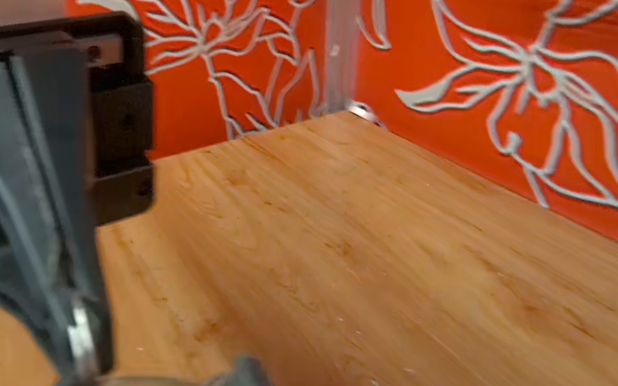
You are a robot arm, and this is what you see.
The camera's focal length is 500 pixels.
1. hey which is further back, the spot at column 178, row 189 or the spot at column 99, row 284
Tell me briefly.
Probably the spot at column 178, row 189.
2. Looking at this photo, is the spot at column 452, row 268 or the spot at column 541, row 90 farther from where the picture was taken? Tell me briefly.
My answer is the spot at column 541, row 90.
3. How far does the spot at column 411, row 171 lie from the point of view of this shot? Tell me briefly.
751 mm, roughly.
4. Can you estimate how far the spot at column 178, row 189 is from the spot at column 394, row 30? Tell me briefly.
Looks like 420 mm.
